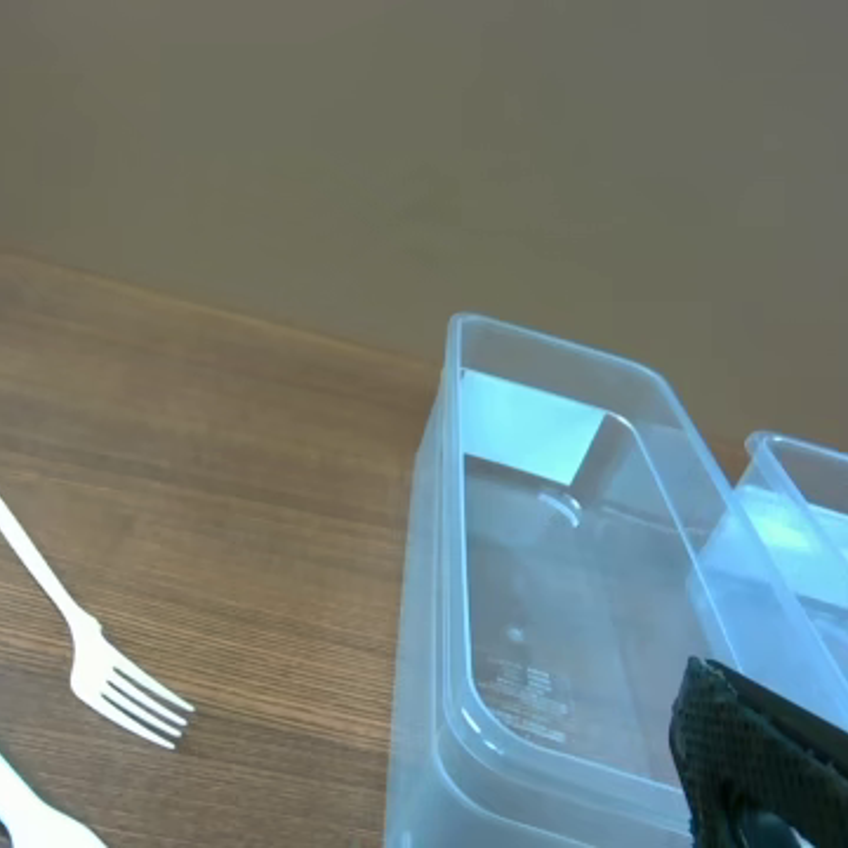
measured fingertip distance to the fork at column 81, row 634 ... 0.239 m.
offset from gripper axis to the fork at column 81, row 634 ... Left by 0.094 m, then down by 0.140 m.
